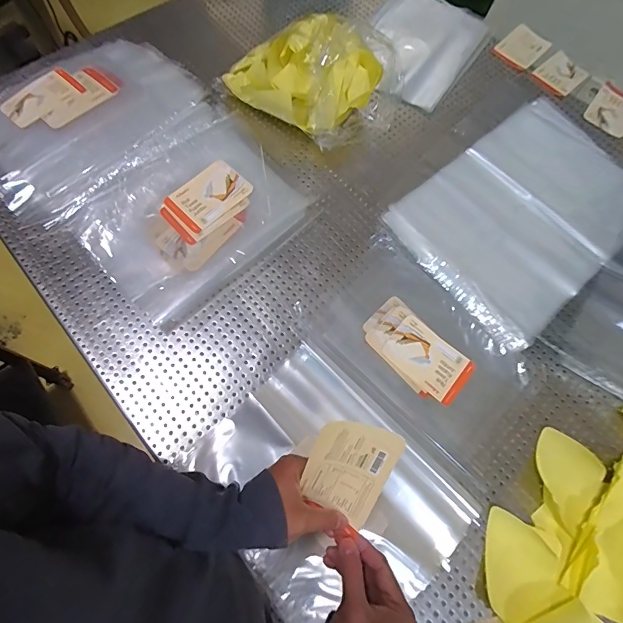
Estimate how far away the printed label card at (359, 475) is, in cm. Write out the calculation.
Endpoints: (370, 425), (325, 508)
Physical size ≈ 9.2 cm
Size in pixels = sqrt((370 - 325)^2 + (508 - 425)^2) = 94 px
Focal length ≈ 400 px
Distance from the camera = focal length * physical size / size in pixels = 400 * 9.2 / 94 = 39.1 cm
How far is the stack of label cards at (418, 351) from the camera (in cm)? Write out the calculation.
Endpoints: (372, 315), (460, 391)
Physical size ≈ 18.3 cm
Size in pixels = sqrt((460 - 372)^2 + (391 - 315)^2) = 116 px
Distance from the camera = focal length * physical size / size in pixels = 400 * 18.3 / 116 = 63.1 cm
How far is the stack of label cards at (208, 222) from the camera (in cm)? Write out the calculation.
Endpoints: (242, 176), (163, 254)
Physical size ≈ 18.6 cm
Size in pixels = sqrt((242 - 163)^2 + (254 - 176)^2) = 111 px
Distance from the camera = focal length * physical size / size in pixels = 400 * 18.6 / 111 = 67.0 cm
